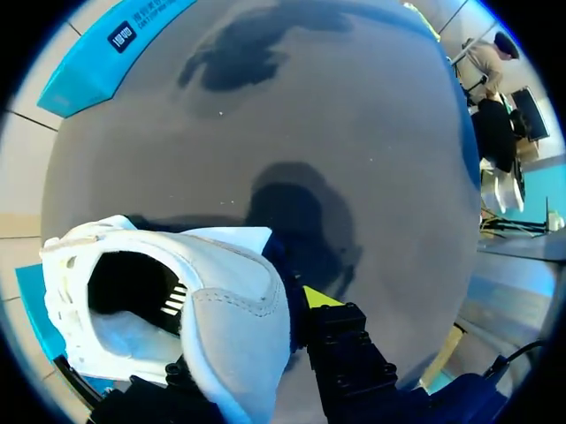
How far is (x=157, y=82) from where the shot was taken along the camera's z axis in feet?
0.553

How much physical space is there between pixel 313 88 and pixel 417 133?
140 mm

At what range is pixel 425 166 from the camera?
17.0cm

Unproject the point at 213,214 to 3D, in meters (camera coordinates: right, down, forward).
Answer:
(-0.063, -0.002, 0.166)

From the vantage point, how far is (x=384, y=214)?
168mm

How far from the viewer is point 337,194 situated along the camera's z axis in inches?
6.62

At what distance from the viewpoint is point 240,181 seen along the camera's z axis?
0.167 metres

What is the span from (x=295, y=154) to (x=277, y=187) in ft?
0.120

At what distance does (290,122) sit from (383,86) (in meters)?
0.144

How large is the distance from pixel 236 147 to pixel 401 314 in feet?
0.860

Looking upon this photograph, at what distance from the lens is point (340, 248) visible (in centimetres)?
16.7

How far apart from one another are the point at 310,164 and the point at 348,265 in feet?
0.334

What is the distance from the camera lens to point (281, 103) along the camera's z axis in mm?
169

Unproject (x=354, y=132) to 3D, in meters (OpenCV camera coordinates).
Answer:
(0.075, -0.086, 0.169)

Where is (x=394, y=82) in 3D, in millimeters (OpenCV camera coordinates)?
(156, -184, 172)

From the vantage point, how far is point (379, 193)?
6.64 inches

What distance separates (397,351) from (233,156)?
312 mm

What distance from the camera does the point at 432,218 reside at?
0.169 metres
